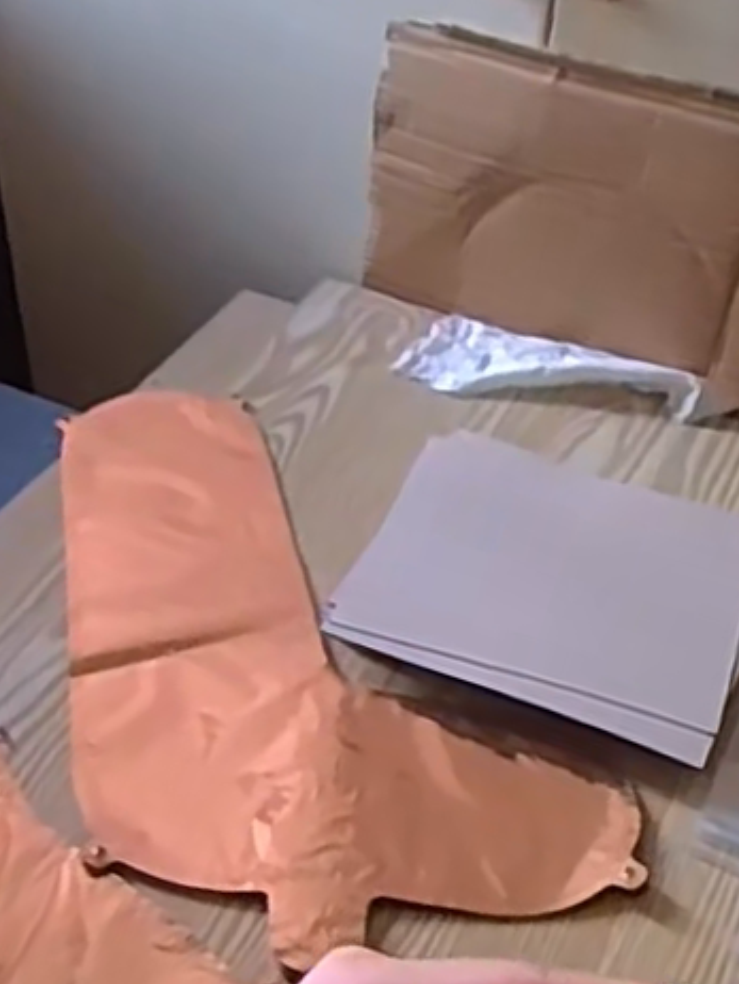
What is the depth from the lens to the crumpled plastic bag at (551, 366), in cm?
81.0
